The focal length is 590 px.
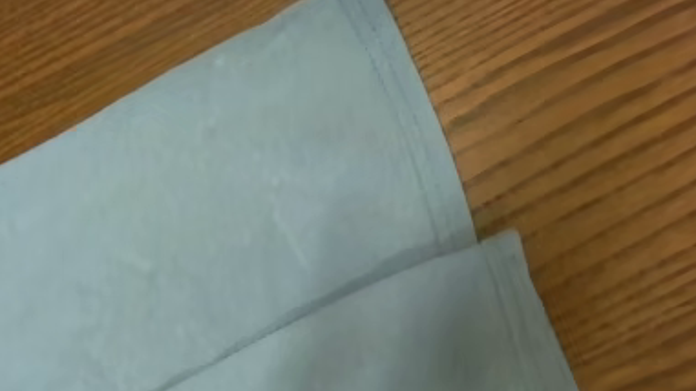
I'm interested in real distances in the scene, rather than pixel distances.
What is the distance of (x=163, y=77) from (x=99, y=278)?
0.303 feet

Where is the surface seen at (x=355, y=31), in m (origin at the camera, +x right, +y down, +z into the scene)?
(0.003, -0.066, 0.246)

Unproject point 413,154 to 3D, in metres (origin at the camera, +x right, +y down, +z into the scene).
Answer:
(0.026, -0.016, 0.239)

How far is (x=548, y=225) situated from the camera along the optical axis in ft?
0.756

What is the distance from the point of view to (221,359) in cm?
24.2

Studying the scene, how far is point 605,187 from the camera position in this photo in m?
0.229

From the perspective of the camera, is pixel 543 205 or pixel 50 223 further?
pixel 50 223

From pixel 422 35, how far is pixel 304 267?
0.343 feet

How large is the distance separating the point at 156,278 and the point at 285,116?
0.089 meters

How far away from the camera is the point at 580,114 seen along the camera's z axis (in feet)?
0.763

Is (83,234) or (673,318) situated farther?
(83,234)

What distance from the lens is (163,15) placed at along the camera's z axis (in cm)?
25.7

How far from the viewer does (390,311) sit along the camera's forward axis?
9.25 inches

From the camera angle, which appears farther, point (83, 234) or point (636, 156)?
point (83, 234)

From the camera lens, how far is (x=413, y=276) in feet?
0.771

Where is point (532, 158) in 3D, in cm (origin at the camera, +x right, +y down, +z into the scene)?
(7.0, -1.4, 23.3)

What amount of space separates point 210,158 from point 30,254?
0.096 metres

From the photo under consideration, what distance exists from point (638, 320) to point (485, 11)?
13.1 cm

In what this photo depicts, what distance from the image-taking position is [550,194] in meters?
0.231

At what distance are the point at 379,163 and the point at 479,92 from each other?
4.8 centimetres

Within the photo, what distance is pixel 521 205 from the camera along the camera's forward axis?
0.232 m
